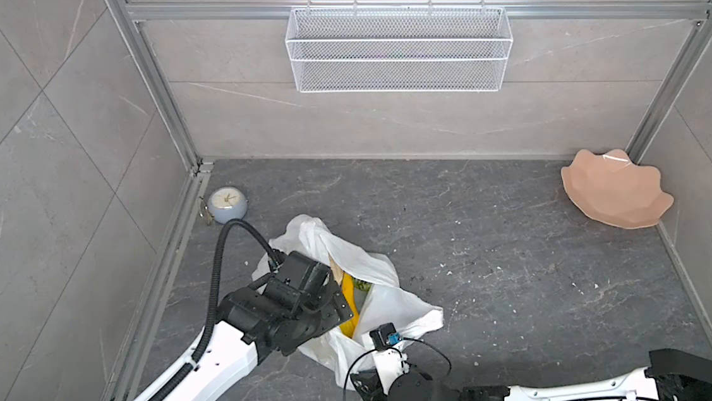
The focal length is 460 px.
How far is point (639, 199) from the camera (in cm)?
111.1
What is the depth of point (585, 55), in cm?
103.2
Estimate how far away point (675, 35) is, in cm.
99.5
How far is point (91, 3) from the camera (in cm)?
86.2
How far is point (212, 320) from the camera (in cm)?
53.1
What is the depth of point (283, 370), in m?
0.879
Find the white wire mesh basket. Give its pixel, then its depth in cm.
(475, 55), 89.6 cm
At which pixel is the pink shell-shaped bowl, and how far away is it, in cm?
(618, 191), 114.1 cm
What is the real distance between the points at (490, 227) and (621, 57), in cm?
48.1
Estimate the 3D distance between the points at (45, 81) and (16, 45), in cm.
7.3
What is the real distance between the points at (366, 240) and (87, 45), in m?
0.665
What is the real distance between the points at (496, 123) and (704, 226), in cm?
51.5
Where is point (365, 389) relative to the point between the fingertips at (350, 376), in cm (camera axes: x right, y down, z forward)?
2.5, 1.2, -2.2
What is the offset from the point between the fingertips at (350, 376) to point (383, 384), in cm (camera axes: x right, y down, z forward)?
5.4, -1.8, -7.6
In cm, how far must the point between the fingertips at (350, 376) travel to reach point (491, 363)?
29.7
